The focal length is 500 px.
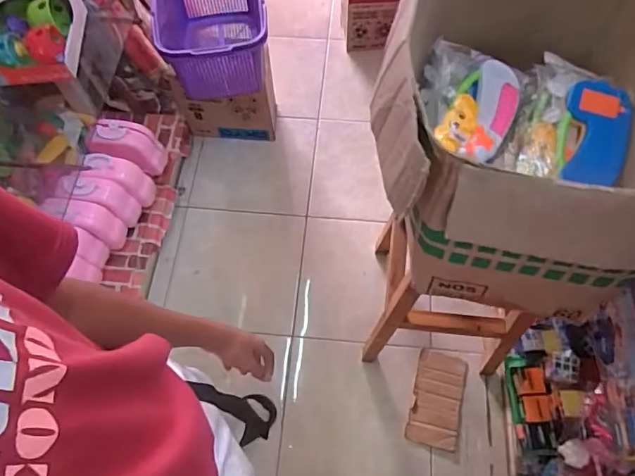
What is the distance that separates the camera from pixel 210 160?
5.461 feet

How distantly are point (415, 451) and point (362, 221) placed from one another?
2.208 feet

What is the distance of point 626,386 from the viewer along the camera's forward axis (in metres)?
0.75

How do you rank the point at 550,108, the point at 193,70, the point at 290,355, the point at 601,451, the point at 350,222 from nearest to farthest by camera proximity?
the point at 550,108, the point at 601,451, the point at 193,70, the point at 290,355, the point at 350,222

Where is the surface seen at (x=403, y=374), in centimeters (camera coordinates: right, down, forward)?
(23.5, 37.6, 136.1)

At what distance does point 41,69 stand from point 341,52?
102.6cm

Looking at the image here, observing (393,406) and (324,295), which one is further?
(324,295)

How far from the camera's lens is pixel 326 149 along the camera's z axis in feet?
5.46

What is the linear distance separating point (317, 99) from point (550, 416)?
4.148 feet

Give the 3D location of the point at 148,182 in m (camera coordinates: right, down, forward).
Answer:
(-0.511, -0.169, 1.499)

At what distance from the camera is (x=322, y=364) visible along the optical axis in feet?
4.58

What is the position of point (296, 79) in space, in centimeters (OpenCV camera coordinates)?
(-8.0, -58.6, 184.0)

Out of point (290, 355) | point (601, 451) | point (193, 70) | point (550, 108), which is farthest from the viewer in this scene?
point (290, 355)

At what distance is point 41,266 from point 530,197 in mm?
452

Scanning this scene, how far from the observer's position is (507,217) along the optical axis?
0.54 metres

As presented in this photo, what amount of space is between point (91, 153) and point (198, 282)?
0.48m

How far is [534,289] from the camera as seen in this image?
2.205 feet

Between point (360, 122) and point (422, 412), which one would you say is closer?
point (422, 412)

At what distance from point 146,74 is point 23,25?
0.41m

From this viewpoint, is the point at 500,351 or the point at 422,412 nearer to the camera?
the point at 500,351

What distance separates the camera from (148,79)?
1.58 metres

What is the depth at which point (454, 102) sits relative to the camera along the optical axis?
75.7cm

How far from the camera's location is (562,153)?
29.92 inches
